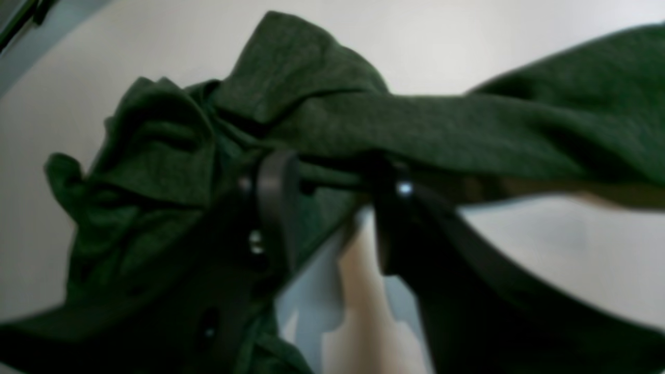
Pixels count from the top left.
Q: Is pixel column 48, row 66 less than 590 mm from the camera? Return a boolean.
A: true
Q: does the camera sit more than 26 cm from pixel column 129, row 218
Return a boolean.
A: false
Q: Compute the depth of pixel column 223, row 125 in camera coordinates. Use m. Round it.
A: about 0.14 m
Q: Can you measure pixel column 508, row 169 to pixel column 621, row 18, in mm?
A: about 84 mm
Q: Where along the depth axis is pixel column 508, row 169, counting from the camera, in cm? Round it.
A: about 10 cm
